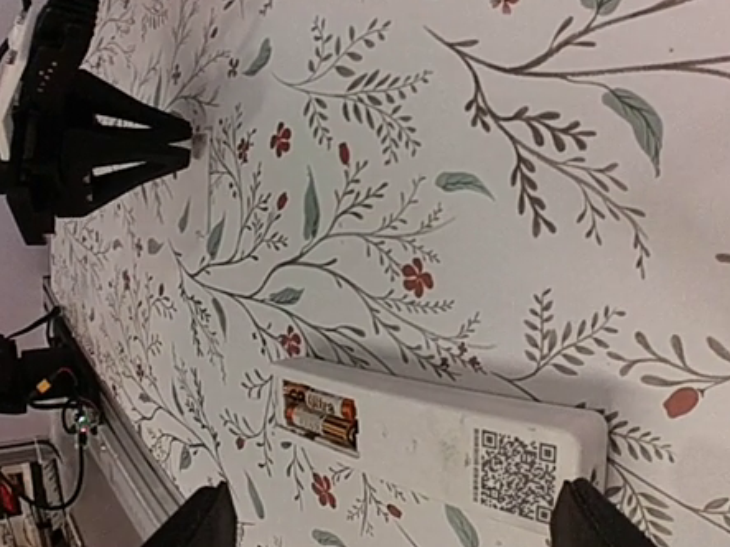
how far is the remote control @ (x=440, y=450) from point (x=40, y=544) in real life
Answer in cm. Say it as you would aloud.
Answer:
One hundred forty-nine centimetres.
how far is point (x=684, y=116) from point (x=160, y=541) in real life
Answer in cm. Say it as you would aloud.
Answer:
Fifteen centimetres.
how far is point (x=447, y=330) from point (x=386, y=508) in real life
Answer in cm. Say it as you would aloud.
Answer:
Nine centimetres.
